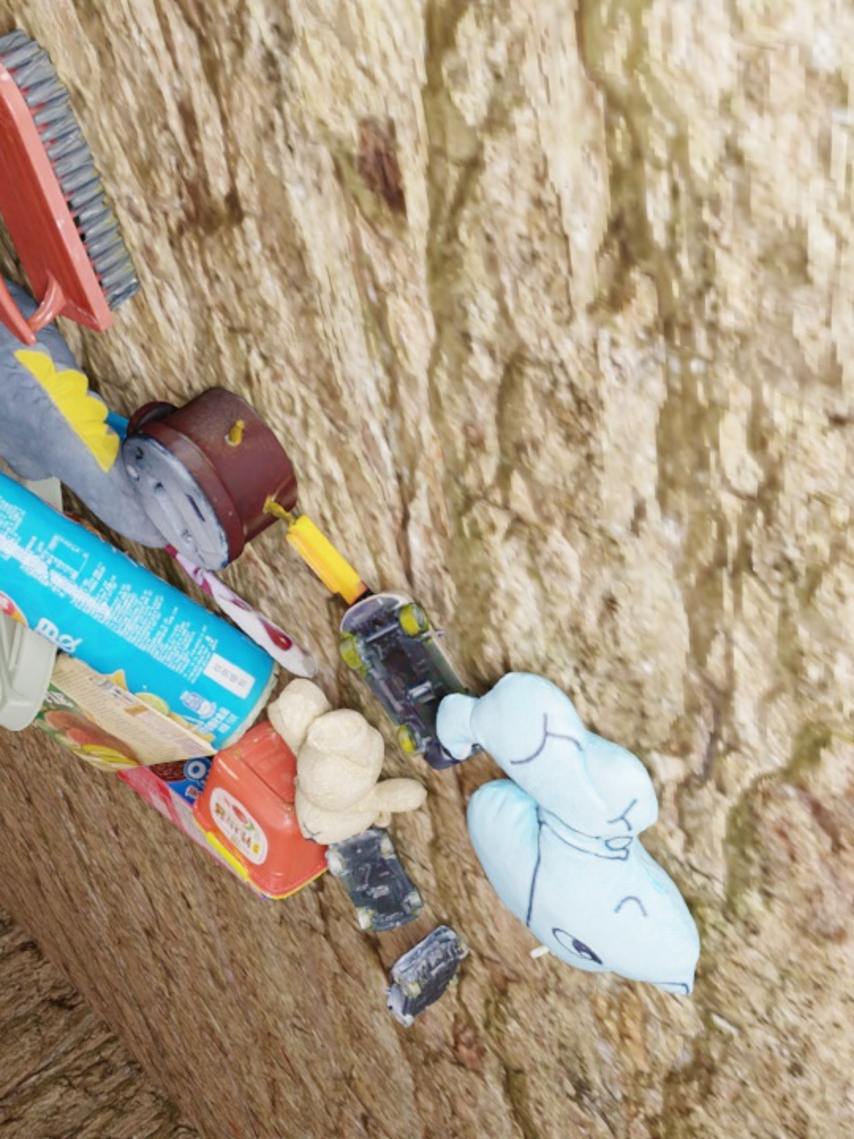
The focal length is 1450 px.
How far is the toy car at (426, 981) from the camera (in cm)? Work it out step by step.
Edge pixels: (388, 1007), (462, 938)
True size ≈ 6.6 cm
Size in the image = √((462 - 388)² + (1007 - 938)²) = 101 px
Distance = focal length · true size / size in the image = 1450 · 6.6 / 101 = 94.8 cm
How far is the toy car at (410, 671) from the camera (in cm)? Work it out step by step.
Edge pixels: (364, 596), (455, 765)
True size ≈ 9.0 cm
Size in the image = √((455 - 364)² + (765 - 596)²) = 192 px
Distance = focal length · true size / size in the image = 1450 · 9.0 / 192 = 68.0 cm
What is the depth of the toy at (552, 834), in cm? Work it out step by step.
Edge pixels: (517, 672), (613, 974)
True size ≈ 14.2 cm
Size in the image = √((613 - 517)² + (974 - 672)²) = 317 px
Distance = focal length · true size / size in the image = 1450 · 14.2 / 317 = 65.0 cm
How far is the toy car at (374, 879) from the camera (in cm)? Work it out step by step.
Edge pixels: (351, 837), (398, 927)
True size ≈ 6.4 cm
Size in the image = √((398 - 351)² + (927 - 837)²) = 102 px
Distance = focal length · true size / size in the image = 1450 · 6.4 / 102 = 91.0 cm
